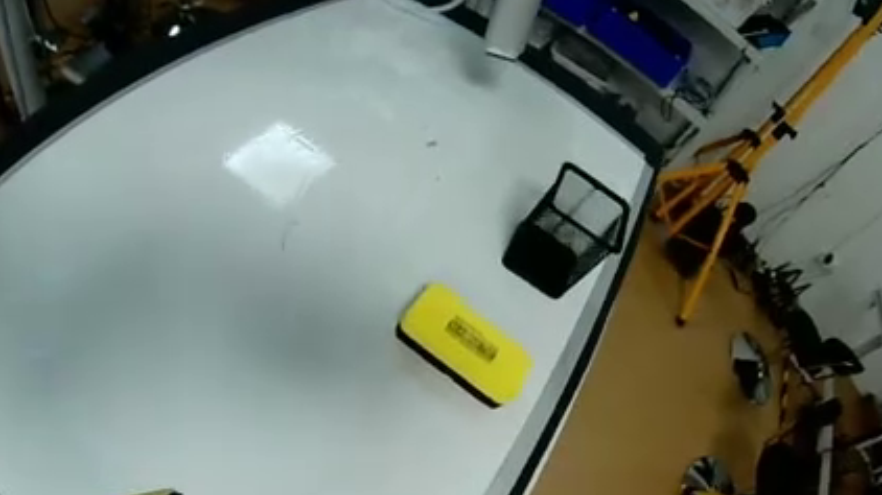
Input: What width must the gripper clear to close on the yellow eraser located at (444, 331)? Tell me briefly.
Output: Looks like 5.6cm.
Input: What's the physical length of the yellow eraser located at (444, 331)? Tell me briefly.
Output: It's 11.1cm long.
Input: In this picture, how far from the camera is the yellow eraser located at (444, 331)? Tell me briefly.
Output: I'd estimate 34.8cm.
